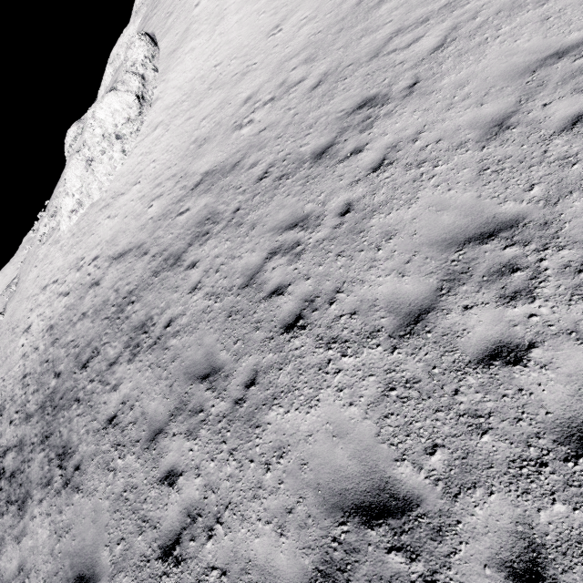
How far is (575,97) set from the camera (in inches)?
191

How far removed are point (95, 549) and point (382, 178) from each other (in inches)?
372

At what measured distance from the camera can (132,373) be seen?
821 centimetres

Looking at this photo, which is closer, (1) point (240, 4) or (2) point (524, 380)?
(2) point (524, 380)

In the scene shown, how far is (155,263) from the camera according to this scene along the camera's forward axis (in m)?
11.1

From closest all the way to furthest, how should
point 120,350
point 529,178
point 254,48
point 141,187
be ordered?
point 529,178 < point 120,350 < point 254,48 < point 141,187

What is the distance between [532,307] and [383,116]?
6.10m

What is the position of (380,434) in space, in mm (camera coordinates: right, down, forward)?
(1171, 1891, 3842)

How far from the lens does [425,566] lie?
9.77ft

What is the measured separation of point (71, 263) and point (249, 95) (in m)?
15.4

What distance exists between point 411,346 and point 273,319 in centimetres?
279

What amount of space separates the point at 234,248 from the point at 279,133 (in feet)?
15.9

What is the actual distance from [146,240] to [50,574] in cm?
1066

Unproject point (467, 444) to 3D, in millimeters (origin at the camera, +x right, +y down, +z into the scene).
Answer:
(2001, 1732, 3309)

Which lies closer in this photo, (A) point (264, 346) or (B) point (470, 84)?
(A) point (264, 346)

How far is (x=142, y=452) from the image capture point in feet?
20.6

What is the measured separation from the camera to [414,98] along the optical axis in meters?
7.15

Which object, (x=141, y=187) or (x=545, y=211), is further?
(x=141, y=187)

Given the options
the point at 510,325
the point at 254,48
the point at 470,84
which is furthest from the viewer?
the point at 254,48

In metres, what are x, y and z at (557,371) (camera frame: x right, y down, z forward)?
(2.94, 0.88, 3.22)

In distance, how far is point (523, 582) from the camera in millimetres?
2598

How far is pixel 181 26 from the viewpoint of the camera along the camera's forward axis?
66.9ft

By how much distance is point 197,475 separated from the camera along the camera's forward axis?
511 cm
